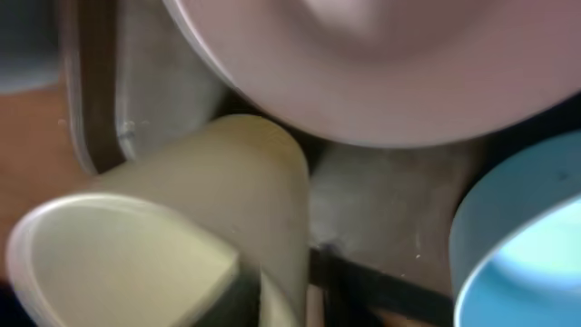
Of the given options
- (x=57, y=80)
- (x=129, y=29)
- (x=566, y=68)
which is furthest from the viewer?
(x=57, y=80)

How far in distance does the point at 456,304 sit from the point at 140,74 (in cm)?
15.8

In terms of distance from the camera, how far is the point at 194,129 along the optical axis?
141 millimetres

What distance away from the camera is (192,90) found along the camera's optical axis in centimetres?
13.3

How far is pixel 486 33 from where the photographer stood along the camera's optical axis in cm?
9.9

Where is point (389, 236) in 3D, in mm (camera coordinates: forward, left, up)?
(151, -52, -38)

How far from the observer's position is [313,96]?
0.09 metres

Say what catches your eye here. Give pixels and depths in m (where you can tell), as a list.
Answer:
- cup (137, 237)
- light-blue bowl (517, 254): 0.142 m
- white bowl (381, 64): 0.113 m

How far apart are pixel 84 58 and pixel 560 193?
0.18 m

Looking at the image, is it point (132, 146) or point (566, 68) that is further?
point (132, 146)

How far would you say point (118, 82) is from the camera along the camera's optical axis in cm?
13.7

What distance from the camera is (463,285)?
0.10 m

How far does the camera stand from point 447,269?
6.09 inches

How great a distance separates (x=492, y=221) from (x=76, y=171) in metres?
0.21

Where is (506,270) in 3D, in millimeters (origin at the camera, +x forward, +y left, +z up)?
(146, -109, -54)

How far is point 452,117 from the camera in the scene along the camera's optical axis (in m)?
0.08

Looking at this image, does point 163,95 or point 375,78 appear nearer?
point 375,78

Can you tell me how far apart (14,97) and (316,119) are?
169 millimetres
